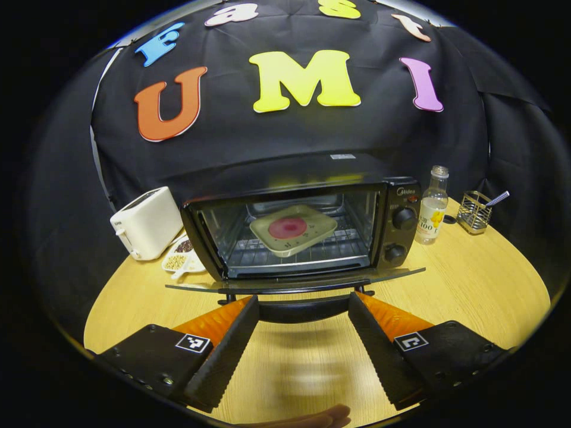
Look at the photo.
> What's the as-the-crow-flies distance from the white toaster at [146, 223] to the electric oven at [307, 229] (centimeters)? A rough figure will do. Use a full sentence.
The electric oven at [307, 229] lies at a distance from the white toaster at [146, 223] of about 40 centimetres.
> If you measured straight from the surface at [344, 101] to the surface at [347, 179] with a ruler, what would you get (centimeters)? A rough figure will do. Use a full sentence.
A string stretched from the surface at [344, 101] to the surface at [347, 179] would measure 42 centimetres.
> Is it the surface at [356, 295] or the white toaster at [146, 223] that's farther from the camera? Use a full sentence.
Depth comparison of the surface at [356, 295] and the white toaster at [146, 223]: the farther is the white toaster at [146, 223].
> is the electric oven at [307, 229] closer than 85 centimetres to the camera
Yes.
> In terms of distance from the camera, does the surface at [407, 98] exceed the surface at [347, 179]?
Yes.
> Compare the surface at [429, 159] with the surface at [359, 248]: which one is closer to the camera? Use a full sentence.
Of the two, the surface at [429, 159] and the surface at [359, 248], the one nearest the camera is the surface at [359, 248].
